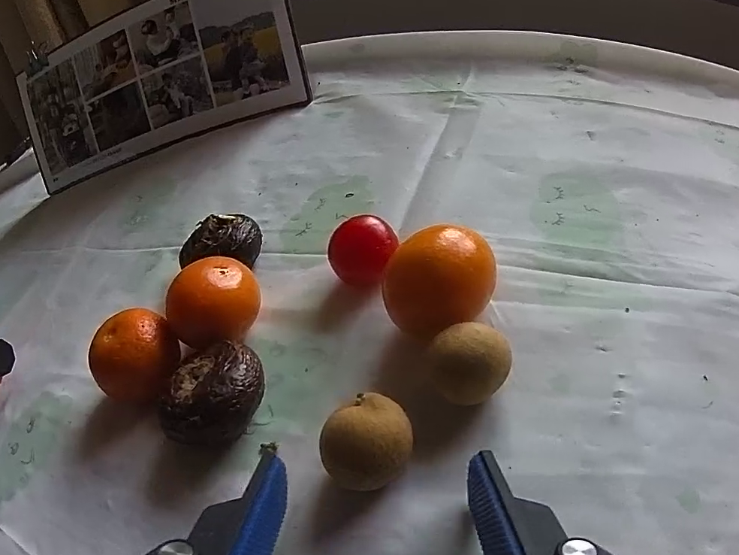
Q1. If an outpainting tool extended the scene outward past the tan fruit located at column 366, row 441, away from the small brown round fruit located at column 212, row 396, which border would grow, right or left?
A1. Right

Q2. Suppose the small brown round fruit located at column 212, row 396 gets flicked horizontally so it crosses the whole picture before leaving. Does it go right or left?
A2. Right

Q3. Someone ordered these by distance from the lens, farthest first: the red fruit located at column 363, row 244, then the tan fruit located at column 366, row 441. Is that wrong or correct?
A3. Correct

